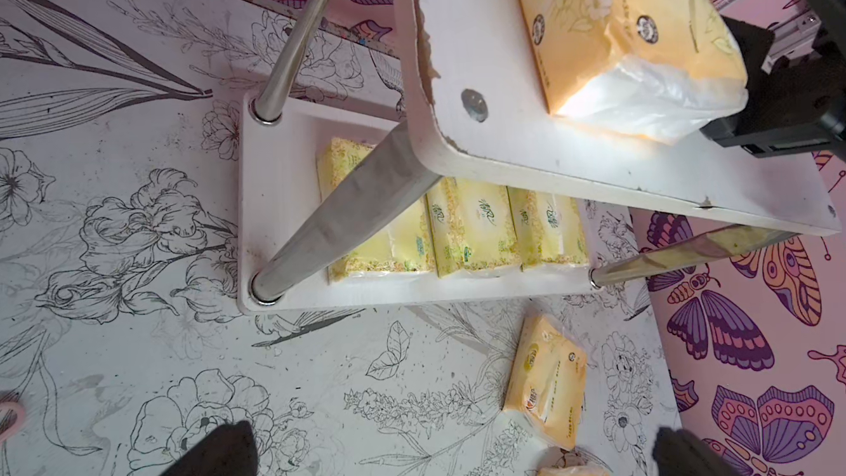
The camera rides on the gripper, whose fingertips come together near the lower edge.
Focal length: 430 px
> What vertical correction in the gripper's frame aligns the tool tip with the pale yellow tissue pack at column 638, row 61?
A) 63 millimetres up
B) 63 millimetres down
A
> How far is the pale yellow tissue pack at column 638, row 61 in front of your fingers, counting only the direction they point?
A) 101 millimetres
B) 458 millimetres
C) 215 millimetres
A
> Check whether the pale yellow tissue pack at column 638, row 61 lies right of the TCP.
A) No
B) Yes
B
